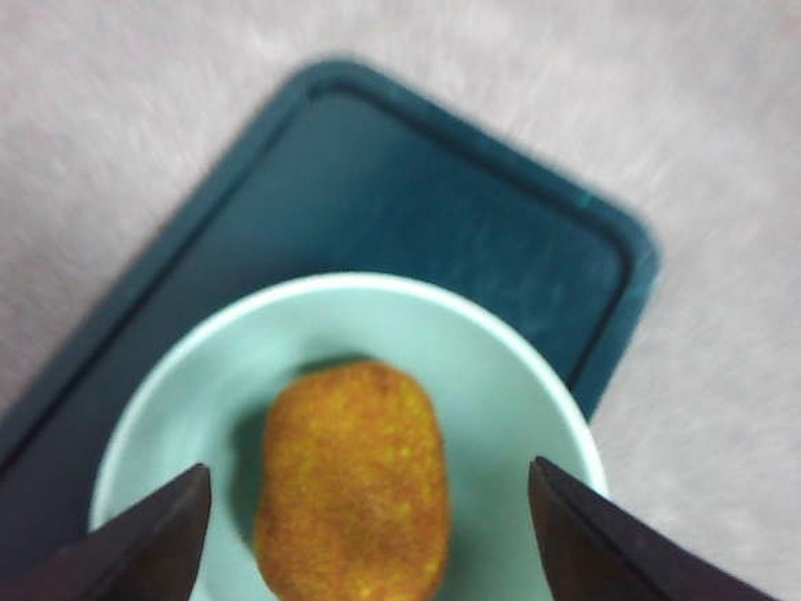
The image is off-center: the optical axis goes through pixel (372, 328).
camera frame (x right, y down, z forward): where is the golden oval fruit relative to the fingertip point, in inches?
Answer:
[-0.2, 0.5, 1.5]
